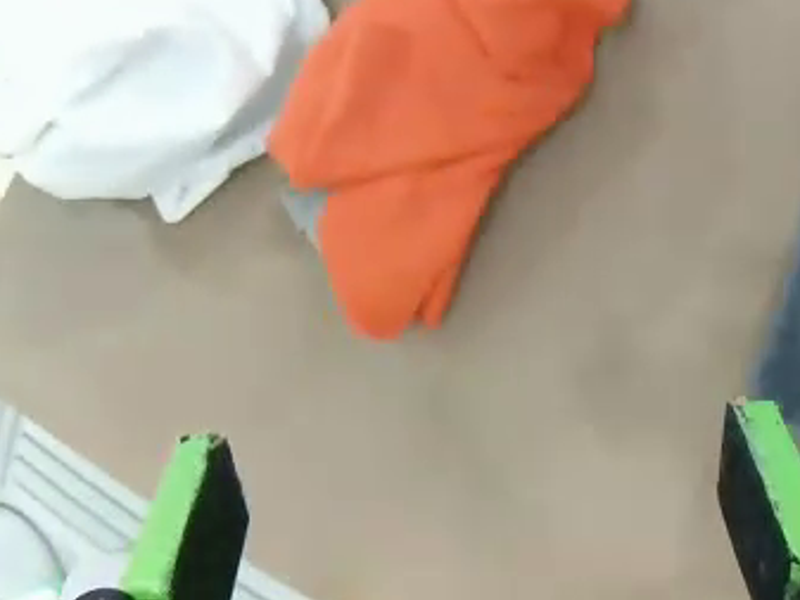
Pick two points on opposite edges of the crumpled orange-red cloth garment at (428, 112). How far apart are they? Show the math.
Real size ≈ 15.9 cm
Edge pixels: (309, 55), (519, 156)
Size in pixels = √((519 - 309)² + (156 - 55)²) = 233 px
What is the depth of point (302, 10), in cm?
62.2
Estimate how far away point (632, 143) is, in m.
0.577
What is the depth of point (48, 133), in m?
0.540
